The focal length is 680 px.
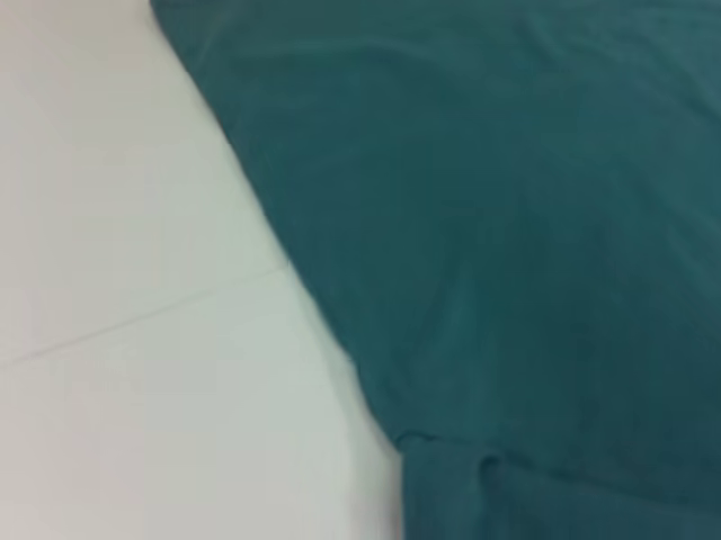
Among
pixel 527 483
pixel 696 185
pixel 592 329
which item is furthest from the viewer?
pixel 696 185

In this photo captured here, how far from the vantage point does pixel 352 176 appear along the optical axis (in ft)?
1.254

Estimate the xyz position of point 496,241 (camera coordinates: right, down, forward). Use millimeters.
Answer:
(71, -16, 343)

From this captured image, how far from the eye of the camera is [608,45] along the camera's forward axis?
1.501 ft

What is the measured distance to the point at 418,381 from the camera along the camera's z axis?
0.287 metres

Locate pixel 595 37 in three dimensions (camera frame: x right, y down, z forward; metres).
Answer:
(0.162, -0.159, 0.465)

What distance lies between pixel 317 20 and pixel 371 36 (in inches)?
1.81

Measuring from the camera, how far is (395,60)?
459 millimetres

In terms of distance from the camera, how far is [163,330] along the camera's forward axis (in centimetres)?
31.8

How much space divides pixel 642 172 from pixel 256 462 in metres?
0.254

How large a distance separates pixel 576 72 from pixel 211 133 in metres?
0.233

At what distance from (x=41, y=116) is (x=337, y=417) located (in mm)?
293

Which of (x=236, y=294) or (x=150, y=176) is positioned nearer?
(x=236, y=294)

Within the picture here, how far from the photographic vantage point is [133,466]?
0.273m

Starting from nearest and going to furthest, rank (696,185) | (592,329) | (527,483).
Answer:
(527,483)
(592,329)
(696,185)

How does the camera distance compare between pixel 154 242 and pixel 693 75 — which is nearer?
pixel 154 242

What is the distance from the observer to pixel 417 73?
0.448 metres

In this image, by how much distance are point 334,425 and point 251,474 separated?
37 millimetres

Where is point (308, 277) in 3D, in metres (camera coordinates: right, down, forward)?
(-0.022, 0.002, 0.333)

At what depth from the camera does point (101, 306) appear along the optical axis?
33.1 centimetres

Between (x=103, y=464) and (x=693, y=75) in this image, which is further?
(x=693, y=75)

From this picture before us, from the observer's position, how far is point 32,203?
38.4 centimetres

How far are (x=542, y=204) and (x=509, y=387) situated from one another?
11.8 centimetres
